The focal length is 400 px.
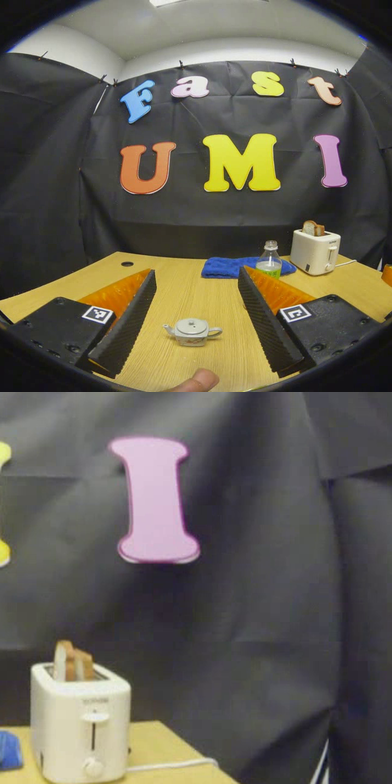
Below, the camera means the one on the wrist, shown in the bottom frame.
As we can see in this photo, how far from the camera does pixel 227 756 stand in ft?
2.41

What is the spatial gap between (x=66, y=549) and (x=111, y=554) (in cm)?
8.6

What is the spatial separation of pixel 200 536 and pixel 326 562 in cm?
26.7

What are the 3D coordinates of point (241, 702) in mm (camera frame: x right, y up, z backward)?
(103, -250, -758)

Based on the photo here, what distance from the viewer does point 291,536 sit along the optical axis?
31.10 inches

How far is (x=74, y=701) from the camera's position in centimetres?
45.2

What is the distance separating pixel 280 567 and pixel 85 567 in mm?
384

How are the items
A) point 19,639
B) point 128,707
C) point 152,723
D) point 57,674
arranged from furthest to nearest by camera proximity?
point 152,723
point 19,639
point 57,674
point 128,707

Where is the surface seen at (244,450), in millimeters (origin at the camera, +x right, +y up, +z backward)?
(133, 343, -837)

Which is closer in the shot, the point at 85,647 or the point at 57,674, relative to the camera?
the point at 57,674

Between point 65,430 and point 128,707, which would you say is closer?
point 128,707

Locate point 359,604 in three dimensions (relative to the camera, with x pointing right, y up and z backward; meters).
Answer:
(0.321, -0.022, -0.705)

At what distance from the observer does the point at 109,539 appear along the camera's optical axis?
2.390 ft

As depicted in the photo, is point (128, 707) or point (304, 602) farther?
point (304, 602)

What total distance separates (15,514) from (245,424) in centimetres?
57.2

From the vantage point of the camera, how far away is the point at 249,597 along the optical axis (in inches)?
31.06

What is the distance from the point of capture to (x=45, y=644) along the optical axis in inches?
26.58

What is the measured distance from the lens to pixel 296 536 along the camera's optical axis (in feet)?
2.59

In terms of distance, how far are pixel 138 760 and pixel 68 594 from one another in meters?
0.36

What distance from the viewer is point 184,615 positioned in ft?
2.52

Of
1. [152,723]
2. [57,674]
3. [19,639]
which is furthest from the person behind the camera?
[152,723]

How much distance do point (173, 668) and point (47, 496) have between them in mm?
460

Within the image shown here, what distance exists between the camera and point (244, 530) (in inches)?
31.79
